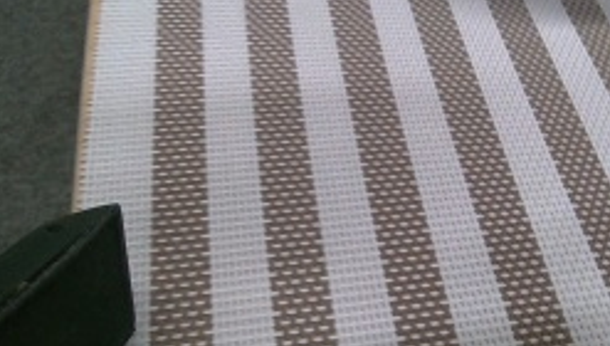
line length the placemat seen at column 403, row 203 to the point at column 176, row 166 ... 4.9 cm.
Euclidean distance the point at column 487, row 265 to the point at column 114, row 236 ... 7.0 cm.
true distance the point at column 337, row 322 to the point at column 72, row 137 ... 90.9 cm.
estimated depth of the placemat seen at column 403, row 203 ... 11.3 cm.
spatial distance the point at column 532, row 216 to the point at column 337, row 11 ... 7.4 cm.
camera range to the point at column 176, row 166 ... 11.8 cm.
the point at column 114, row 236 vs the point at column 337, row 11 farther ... The point at column 337, row 11.
